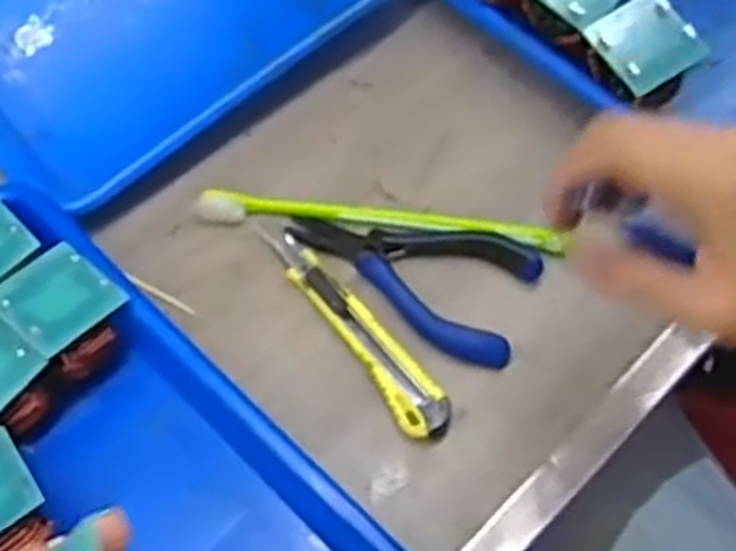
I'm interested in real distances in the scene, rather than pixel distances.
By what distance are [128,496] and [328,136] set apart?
207 mm

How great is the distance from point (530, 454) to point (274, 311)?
5.53 inches

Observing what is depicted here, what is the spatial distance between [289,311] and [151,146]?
119 mm

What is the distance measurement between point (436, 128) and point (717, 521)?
256mm

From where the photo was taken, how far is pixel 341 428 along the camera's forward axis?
47.1cm

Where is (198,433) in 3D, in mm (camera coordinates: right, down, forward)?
(-78, 73, 463)

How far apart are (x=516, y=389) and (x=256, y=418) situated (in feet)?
0.410

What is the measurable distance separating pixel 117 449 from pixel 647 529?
0.272 meters

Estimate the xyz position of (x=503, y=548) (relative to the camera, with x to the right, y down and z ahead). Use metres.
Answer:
(0.059, 0.120, 0.444)

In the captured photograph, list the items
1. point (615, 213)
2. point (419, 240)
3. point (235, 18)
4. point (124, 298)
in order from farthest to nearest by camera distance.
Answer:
point (235, 18)
point (419, 240)
point (124, 298)
point (615, 213)

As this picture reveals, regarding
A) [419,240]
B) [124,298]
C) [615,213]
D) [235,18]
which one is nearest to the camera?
[615,213]

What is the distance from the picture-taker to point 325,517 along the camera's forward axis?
434mm

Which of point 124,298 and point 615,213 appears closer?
point 615,213

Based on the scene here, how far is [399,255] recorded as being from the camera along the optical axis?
503 mm

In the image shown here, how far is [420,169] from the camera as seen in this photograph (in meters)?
0.539

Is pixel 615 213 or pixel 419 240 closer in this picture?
pixel 615 213

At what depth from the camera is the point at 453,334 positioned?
1.580 feet

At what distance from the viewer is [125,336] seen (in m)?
0.465

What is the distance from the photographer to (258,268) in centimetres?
50.6

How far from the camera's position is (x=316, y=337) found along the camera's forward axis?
1.606ft

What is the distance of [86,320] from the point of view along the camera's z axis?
447mm

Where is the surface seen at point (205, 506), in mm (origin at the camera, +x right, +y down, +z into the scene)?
(-76, 107, 464)
